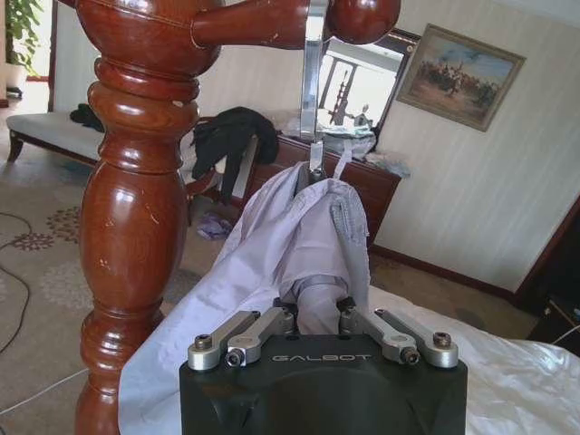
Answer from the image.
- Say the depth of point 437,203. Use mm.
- 3321 millimetres.
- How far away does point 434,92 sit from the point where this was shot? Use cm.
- 299.2 centimetres.
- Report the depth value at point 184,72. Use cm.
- 22.9 centimetres.
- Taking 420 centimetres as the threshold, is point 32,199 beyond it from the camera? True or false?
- False.
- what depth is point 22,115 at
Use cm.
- 289.0 centimetres.
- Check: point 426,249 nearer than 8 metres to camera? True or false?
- True.
